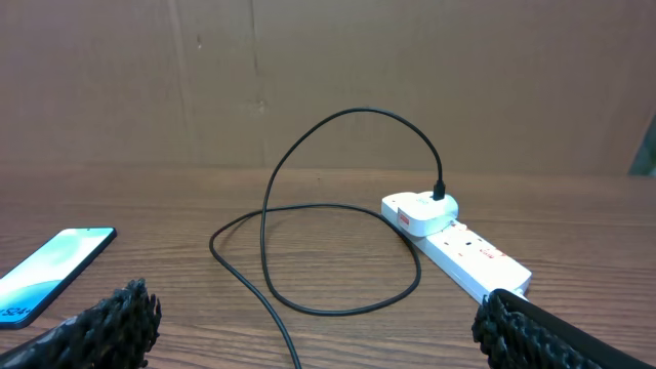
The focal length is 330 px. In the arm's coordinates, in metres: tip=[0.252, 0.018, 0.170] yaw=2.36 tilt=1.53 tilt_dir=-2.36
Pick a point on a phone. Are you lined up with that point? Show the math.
Phone: pixel (35, 282)
Where the gripper would land if lowered straight down: below the picture
Error right in the picture: about -0.317 m
Error up in the picture: about 0.200 m
Picture right, in the arm's axes = (cos(yaw), sin(yaw)) = (cos(2.36), sin(2.36)) = (-0.710, 0.704)
Picture up, in the arm's axes = (-sin(yaw), cos(yaw)) = (-0.704, -0.710)
Move = error right * picture right + error up * picture up = -0.317 * (-0.710, 0.704) + 0.200 * (-0.704, -0.710) = (0.084, -0.365) m
New position = tip + move = (0.252, 0.018) + (0.084, -0.365) = (0.336, -0.347) m
Length of the move = sqrt(0.084^2 + (-0.365)^2) = 0.375 m
Lined up (within 0.02 m)? 0.375 >= 0.02, so no
